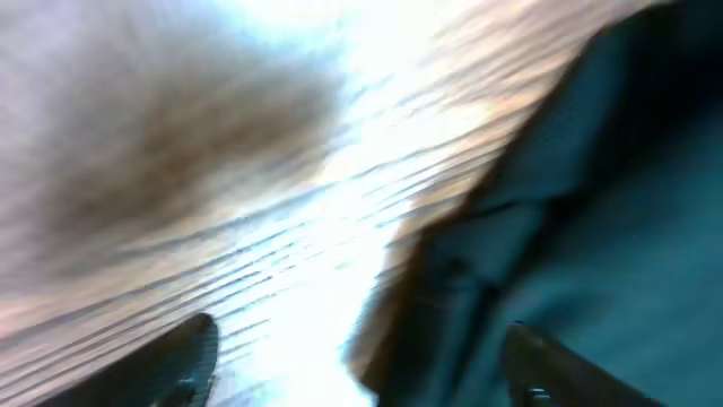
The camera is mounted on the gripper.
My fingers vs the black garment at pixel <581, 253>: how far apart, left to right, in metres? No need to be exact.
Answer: Right: 0.09 metres.
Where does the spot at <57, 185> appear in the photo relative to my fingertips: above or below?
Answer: Above.
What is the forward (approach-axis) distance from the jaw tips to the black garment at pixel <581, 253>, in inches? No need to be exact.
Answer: Roughly 2 inches.
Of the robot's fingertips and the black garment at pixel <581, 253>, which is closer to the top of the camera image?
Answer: The black garment at pixel <581, 253>.
